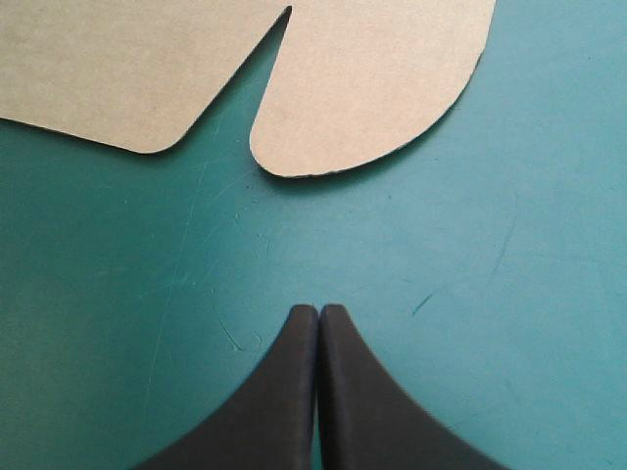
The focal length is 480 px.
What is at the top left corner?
It is a flat, tan piece that looks like cardboard or thin board.
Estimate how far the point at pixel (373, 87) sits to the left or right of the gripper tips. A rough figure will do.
Should be 28 mm to the right.
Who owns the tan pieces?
Can't tell from the photo.
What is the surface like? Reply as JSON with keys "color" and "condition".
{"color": "teal green", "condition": "scratched"}
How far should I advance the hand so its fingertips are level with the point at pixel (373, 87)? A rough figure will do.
137 mm more.
